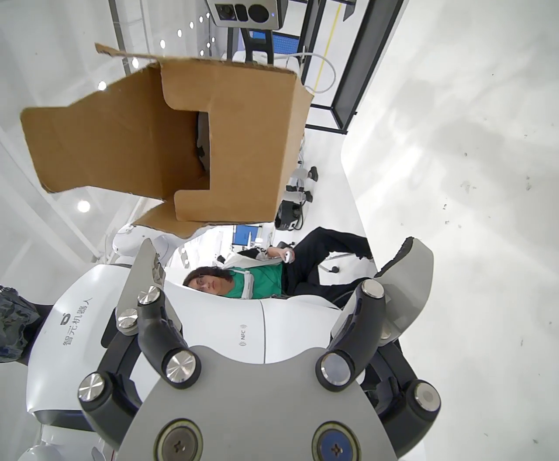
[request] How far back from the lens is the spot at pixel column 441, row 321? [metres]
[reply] Approximately 0.245 metres.
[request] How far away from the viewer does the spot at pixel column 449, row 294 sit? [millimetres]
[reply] Approximately 239 millimetres.
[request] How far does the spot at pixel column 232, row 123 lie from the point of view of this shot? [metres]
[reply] Approximately 0.104 metres.
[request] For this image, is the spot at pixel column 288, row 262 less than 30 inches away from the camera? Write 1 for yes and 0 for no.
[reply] 0
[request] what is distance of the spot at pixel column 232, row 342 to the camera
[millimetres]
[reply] Approximately 372 millimetres.
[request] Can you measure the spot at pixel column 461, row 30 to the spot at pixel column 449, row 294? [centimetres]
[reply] Approximately 33.6 centimetres.
